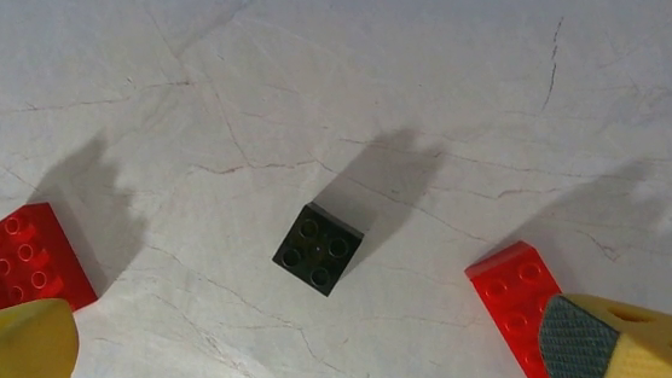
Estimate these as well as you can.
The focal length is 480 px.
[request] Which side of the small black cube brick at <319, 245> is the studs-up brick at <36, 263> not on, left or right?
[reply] right
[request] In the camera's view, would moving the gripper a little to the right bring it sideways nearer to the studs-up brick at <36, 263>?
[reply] no
